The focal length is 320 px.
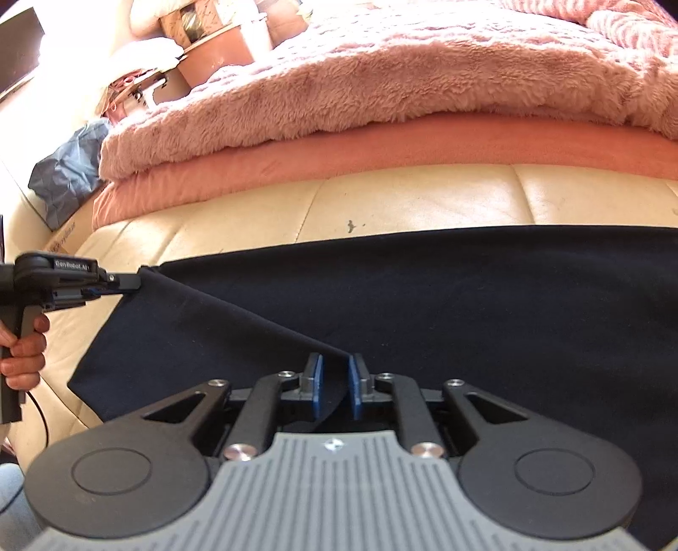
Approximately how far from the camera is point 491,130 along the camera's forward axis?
0.284 meters

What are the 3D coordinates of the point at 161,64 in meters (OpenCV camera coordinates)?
(-0.856, -1.084, 1.089)

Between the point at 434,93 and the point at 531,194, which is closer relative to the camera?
the point at 531,194

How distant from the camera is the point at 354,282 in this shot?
215mm

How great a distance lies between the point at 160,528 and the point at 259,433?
33 millimetres

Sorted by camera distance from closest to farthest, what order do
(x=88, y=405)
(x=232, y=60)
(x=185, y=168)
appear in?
(x=88, y=405) < (x=185, y=168) < (x=232, y=60)

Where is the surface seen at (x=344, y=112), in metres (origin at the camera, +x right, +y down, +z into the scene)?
(0.010, -0.205, 0.337)

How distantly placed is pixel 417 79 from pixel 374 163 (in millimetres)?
117

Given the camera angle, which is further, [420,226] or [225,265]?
[225,265]

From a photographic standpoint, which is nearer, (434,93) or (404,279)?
(404,279)

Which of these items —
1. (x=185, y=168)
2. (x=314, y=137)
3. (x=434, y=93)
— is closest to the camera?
(x=434, y=93)

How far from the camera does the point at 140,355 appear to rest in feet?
0.689

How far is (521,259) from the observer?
0.584 feet

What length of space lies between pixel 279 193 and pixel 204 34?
68.13 inches

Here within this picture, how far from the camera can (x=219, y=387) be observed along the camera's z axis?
3.38 inches

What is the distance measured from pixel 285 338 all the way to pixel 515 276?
145 millimetres

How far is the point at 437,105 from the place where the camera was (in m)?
0.299

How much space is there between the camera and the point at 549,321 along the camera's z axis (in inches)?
5.87

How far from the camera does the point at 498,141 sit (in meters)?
0.276

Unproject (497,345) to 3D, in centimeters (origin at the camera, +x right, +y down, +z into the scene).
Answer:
(8.8, 3.3, 15.4)

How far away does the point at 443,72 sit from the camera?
28.1 cm

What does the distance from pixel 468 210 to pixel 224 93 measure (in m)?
0.378

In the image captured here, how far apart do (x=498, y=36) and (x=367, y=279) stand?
0.370 meters
